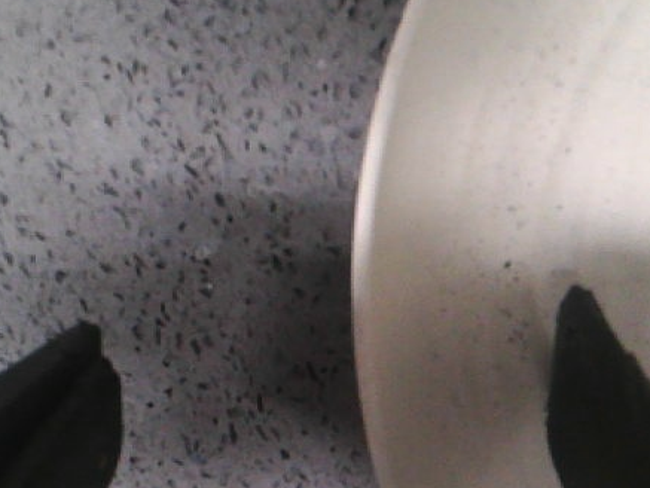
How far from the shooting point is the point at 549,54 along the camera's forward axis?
0.121 m

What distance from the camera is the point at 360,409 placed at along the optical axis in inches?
5.60

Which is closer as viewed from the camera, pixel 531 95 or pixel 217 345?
pixel 531 95

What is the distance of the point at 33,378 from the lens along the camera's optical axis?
8.8cm

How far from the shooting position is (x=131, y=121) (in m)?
0.141

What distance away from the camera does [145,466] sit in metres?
0.149

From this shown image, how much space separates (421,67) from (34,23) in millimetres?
77

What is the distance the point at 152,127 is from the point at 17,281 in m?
0.042

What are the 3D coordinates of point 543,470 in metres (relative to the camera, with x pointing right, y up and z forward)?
(0.039, -0.040, 0.130)

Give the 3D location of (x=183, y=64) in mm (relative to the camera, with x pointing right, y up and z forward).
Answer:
(-27, 34, 138)

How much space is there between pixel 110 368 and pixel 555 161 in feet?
0.264

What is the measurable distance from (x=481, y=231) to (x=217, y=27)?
0.062 m

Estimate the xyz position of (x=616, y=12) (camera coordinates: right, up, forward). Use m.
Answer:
(0.050, 0.039, 0.122)

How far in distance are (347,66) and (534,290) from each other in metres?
0.053

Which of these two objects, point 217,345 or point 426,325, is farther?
point 217,345

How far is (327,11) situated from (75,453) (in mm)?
85

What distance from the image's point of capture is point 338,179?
13.7 centimetres

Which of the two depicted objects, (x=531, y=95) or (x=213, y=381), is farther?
(x=213, y=381)

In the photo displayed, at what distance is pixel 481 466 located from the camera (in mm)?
125

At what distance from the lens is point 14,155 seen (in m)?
0.145

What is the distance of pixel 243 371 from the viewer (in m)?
0.144
